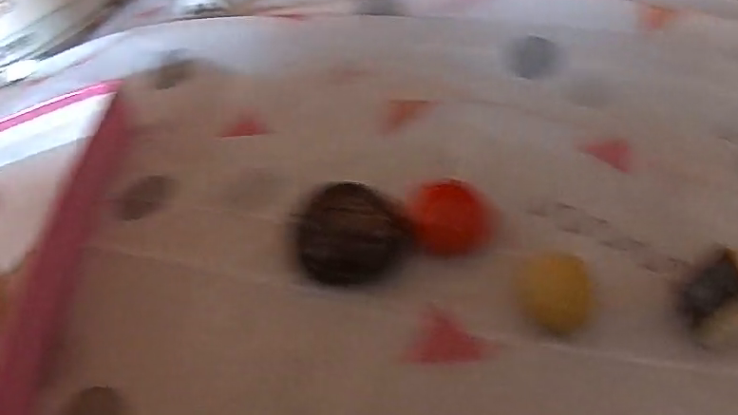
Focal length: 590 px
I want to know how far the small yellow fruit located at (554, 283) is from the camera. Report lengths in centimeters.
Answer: Estimated at 18.8cm.
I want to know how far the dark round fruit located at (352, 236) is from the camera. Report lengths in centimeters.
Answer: Estimated at 20.6cm.
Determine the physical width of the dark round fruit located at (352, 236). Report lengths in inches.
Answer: About 1.6in, judging by the image.
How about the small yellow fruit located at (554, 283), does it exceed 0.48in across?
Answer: Yes.
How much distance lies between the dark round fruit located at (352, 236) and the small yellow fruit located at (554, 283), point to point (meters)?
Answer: 0.072m or so.
